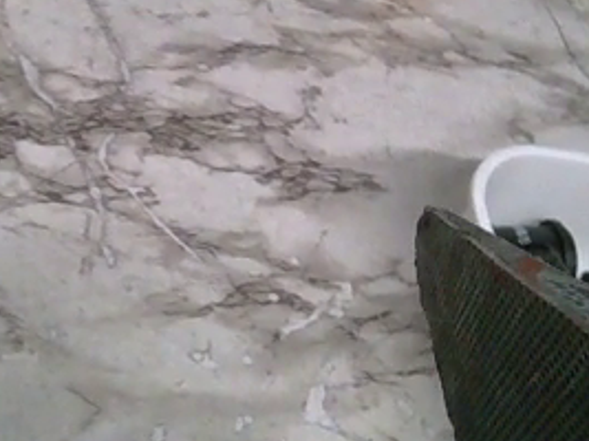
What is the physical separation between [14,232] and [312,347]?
13.3 cm

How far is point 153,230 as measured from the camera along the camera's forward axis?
1.238 feet

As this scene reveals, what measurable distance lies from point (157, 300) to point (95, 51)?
5.84 inches

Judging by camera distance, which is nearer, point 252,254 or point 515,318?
point 515,318

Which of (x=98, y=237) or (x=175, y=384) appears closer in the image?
(x=175, y=384)

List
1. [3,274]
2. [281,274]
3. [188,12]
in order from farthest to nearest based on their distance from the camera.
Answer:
[188,12]
[281,274]
[3,274]

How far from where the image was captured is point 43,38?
425 mm

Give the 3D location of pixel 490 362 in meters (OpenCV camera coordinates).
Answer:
(0.025, 0.018, 0.121)

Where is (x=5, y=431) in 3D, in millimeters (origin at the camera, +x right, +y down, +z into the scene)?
(-102, 74, 302)

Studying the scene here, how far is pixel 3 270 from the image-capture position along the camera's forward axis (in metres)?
0.339

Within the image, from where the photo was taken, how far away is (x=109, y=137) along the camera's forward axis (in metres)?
0.401

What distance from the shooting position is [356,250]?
41.4 centimetres

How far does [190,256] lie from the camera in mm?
377

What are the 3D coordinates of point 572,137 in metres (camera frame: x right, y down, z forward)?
(0.162, -0.050, 0.531)

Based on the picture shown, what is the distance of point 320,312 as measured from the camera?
384 millimetres

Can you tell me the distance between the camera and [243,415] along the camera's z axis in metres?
0.340

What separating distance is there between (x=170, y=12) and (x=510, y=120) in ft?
0.680

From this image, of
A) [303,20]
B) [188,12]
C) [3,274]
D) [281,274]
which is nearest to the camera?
[3,274]

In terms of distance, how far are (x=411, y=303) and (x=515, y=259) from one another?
0.288 m

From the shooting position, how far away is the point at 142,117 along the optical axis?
0.416m

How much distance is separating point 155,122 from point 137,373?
136mm

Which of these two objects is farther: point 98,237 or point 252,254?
point 252,254

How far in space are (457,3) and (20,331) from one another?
38.1 cm
